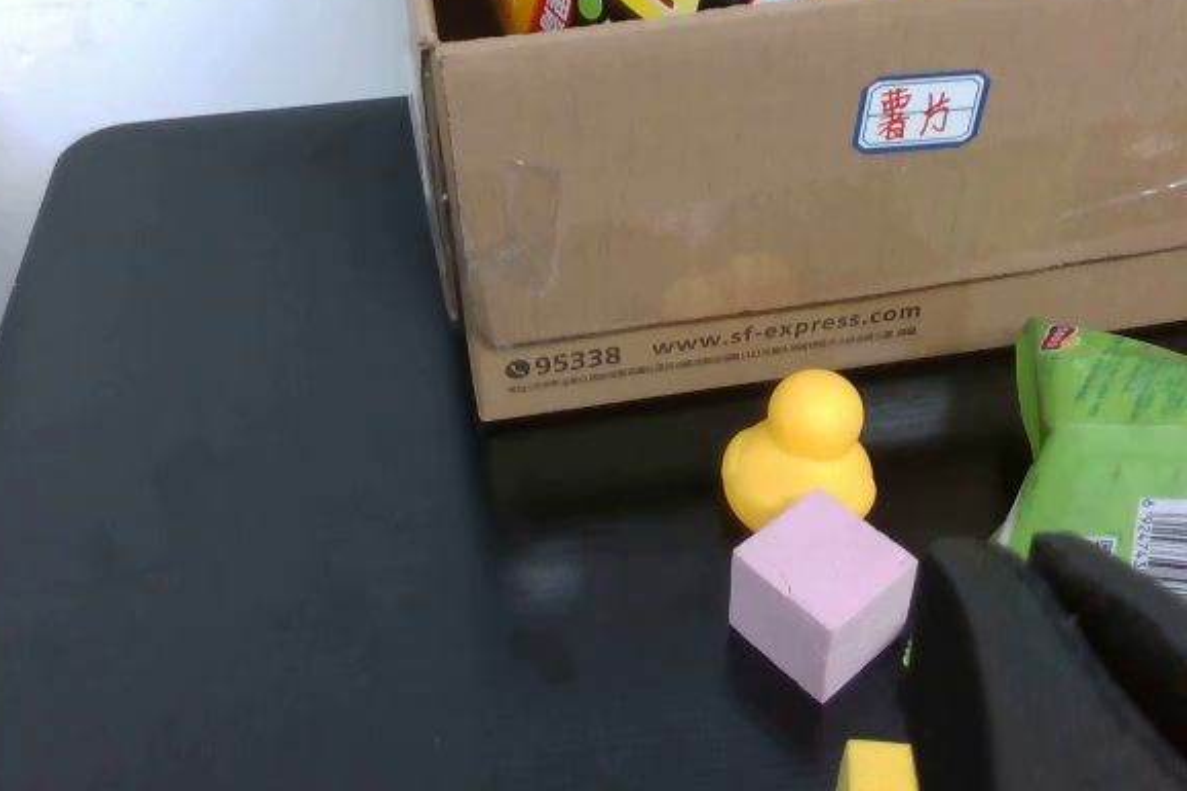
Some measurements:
Question: The pink cube near [820, 580] — how wide is it in reality? A rough figure will do.
Answer: 2 in

Question: What is the distance between the camera and the pink cube near [820, 580]? A rough figure will do.
Answer: 14 in

